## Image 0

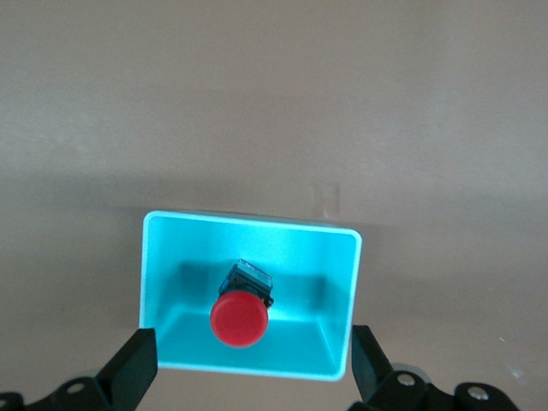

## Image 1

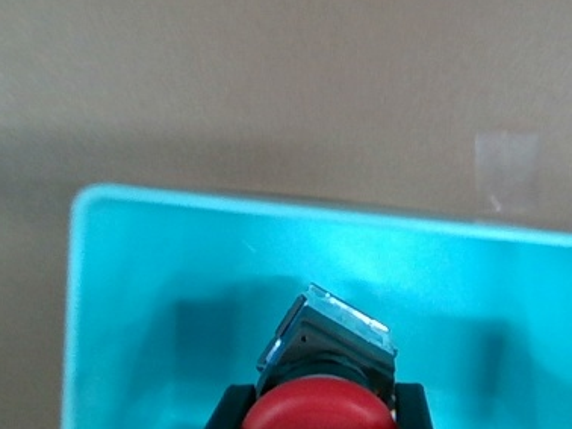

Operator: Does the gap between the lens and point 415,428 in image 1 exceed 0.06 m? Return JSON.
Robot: {"estimate": true}
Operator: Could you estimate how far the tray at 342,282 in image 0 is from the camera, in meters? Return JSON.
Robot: {"estimate_m": 0.242}
